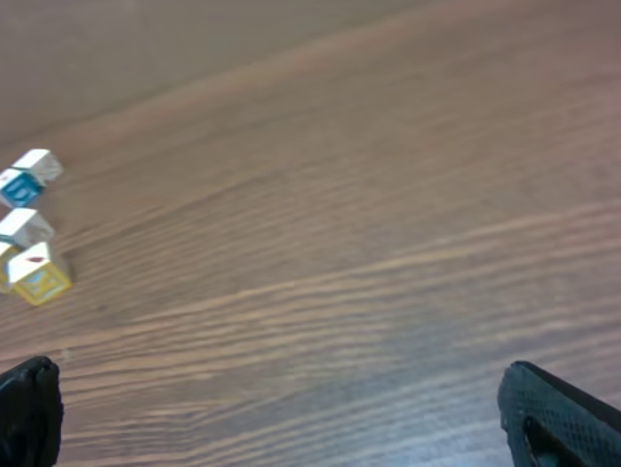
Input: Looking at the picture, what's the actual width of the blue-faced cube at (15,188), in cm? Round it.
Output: Approx. 4 centimetres
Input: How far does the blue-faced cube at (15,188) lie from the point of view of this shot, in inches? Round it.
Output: Approx. 18 inches
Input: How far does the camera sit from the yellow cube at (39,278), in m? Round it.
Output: Approx. 0.32 metres
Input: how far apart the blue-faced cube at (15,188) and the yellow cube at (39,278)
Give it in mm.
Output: Approx. 181 millimetres
